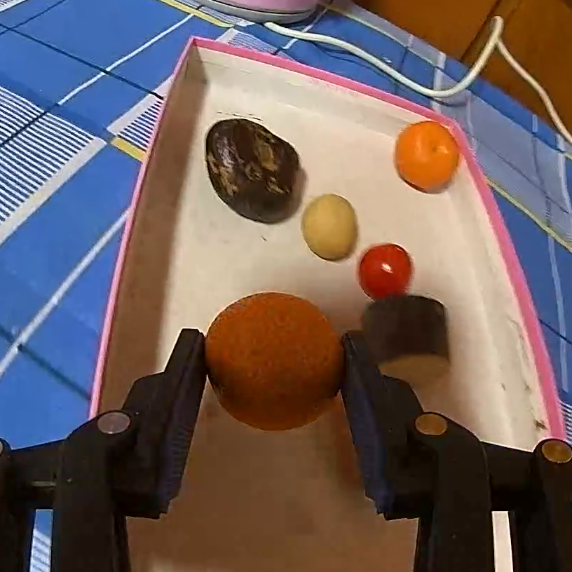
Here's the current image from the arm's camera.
If the red tomato located at (385, 270) were stacked directly on top of the rough brown-orange fruit located at (273, 356), which way would the red tomato located at (385, 270) have to shift sideways in the image: left or right?
=> left
Is the red tomato located at (385, 270) lost if only the left half of the frame is kept?
=> yes
Turn the image a quarter turn counterclockwise. Which of the red tomato located at (385, 270) or the dark mottled fruit located at (252, 168) would then be further right?
=> the red tomato
When rendering a z-buffer whose values increase with distance from the camera, which has the larger value, the rough brown-orange fruit located at (273, 356) or the dark mottled fruit located at (252, 168)?
=> the dark mottled fruit
